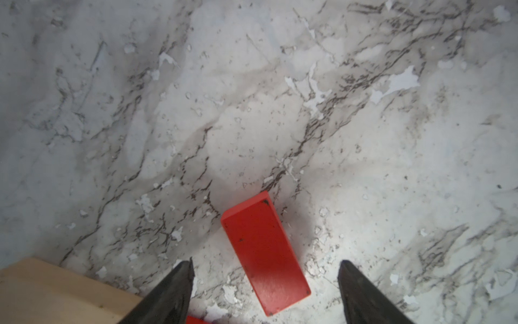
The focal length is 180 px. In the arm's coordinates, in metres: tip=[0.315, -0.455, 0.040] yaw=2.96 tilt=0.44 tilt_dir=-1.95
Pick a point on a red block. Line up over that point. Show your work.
Red block: at (263, 252)
Going straight down, the gripper lands at: (261, 265)
Error right in the picture ≈ 0.002 m
Error up in the picture ≈ 0.007 m
Picture right, in the arm's axes = (cos(yaw), sin(yaw)) = (cos(2.96), sin(2.96)) = (-0.984, 0.181)
Picture up, in the arm's axes = (-sin(yaw), cos(yaw)) = (-0.181, -0.984)
Move = error right × picture right + error up × picture up = 0.002 × (-0.984, 0.181) + 0.007 × (-0.181, -0.984) = (-0.003, -0.007) m
New position = tip + move = (0.315, -0.455) + (-0.003, -0.007) = (0.312, -0.462) m
Length of the move = √((-0.003)² + (-0.007)²) = 0.008 m
Lined up before the move (within 0.02 m)? 0.008 < 0.02, so yes
